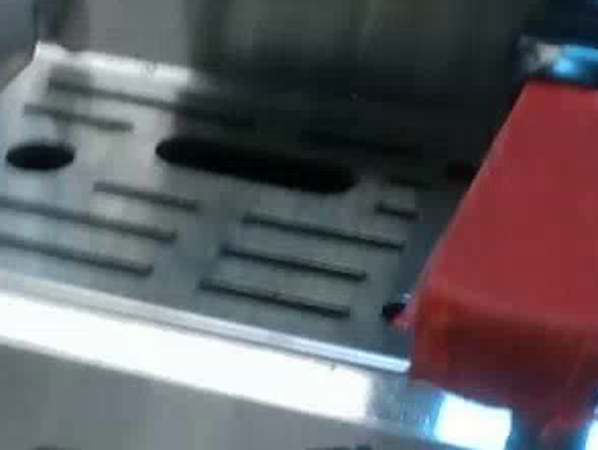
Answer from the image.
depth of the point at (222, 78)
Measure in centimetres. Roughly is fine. 38 cm
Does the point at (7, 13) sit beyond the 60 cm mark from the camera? No
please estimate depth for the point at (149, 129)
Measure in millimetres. 355 mm
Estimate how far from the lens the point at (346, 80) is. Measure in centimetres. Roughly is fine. 37 cm
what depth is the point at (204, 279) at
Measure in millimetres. 293 mm
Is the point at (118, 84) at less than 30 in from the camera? Yes
